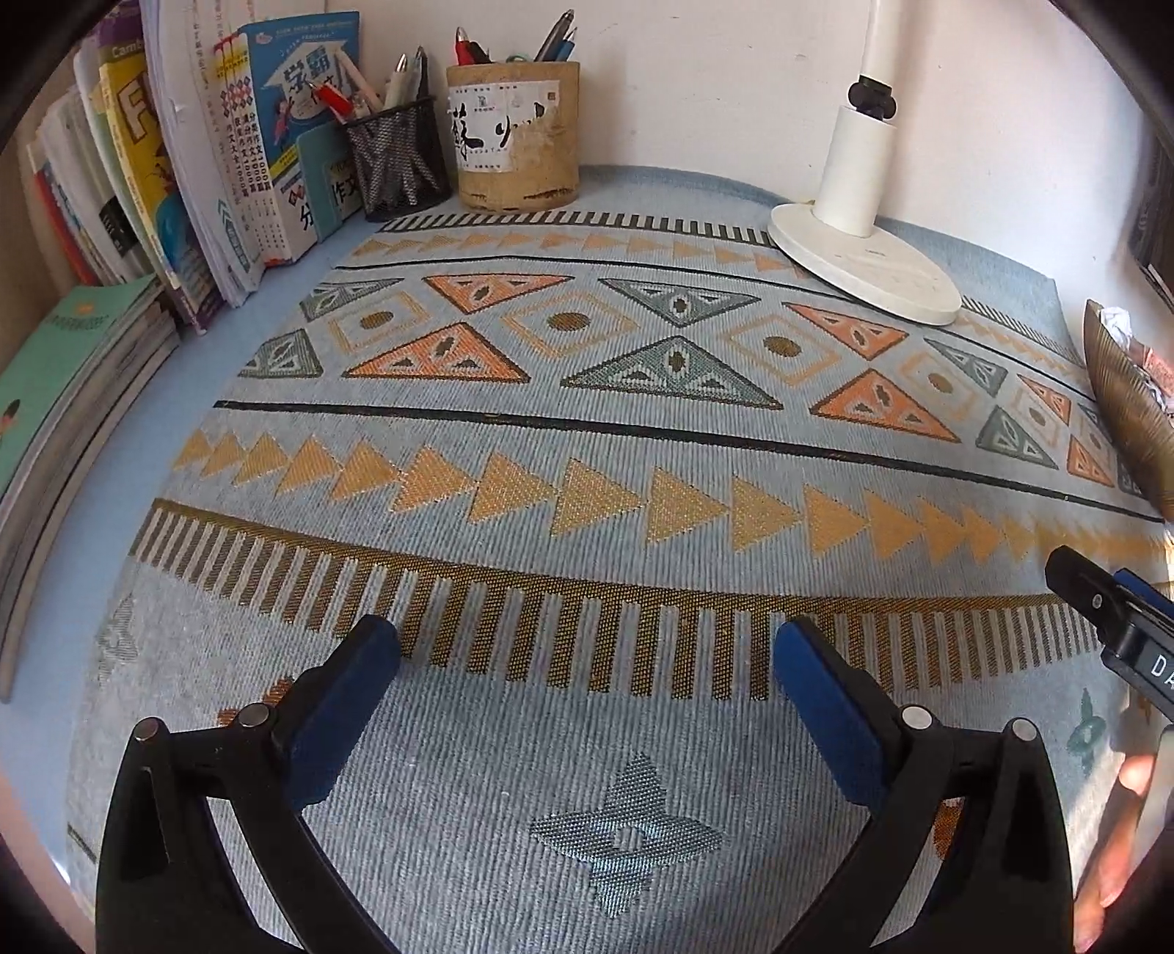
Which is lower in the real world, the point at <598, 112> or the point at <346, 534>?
The point at <346, 534> is lower.
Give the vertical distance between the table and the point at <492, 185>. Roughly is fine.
It's 1 inch up.
